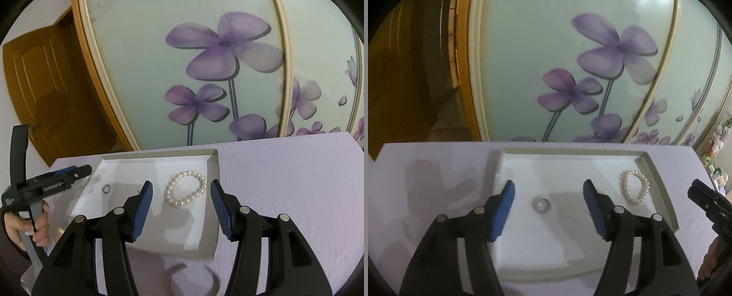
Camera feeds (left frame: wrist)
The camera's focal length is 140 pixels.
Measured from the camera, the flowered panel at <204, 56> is 17.7in away.
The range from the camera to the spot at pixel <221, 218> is 3.2in.
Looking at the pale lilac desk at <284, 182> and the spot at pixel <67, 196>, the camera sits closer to the pale lilac desk at <284, 182>.
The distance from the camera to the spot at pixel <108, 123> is 73.8in.
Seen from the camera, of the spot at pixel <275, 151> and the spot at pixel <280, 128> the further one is the spot at pixel <280, 128>.
